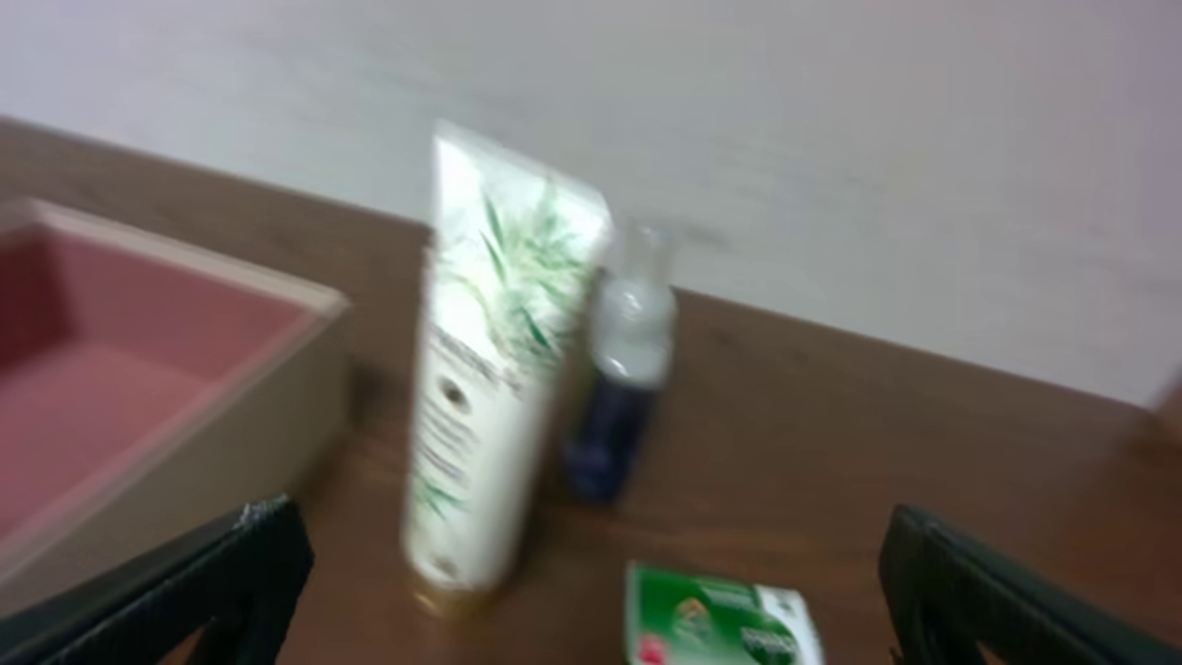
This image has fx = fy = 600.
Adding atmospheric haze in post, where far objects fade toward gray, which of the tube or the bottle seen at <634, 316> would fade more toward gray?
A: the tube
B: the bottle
B
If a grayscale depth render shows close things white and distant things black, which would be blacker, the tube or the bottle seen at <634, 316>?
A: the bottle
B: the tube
A
